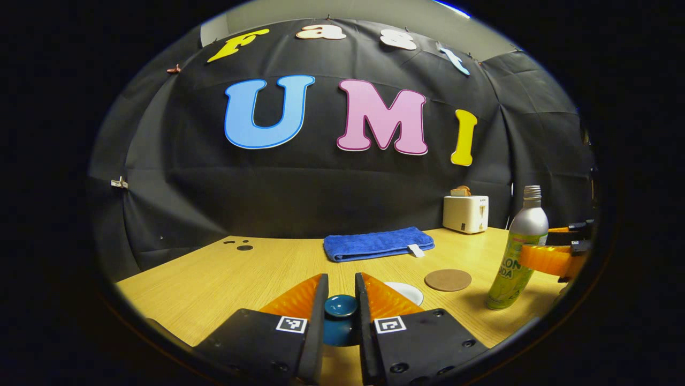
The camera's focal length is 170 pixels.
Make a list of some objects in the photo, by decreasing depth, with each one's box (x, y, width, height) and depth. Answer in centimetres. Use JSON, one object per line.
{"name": "yellow letter I", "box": [451, 109, 26, 57], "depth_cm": 62.7}
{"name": "white toaster", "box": [443, 196, 46, 38], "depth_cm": 52.2}
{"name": "pink letter M", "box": [337, 80, 91, 75], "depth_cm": 52.0}
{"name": "blue letter U", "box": [225, 75, 90, 74], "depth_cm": 47.5}
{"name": "blue towel", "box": [324, 227, 111, 35], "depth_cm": 46.2}
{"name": "brown round coaster", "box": [424, 269, 47, 23], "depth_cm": 24.7}
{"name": "white plate", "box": [384, 282, 39, 24], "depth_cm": 17.1}

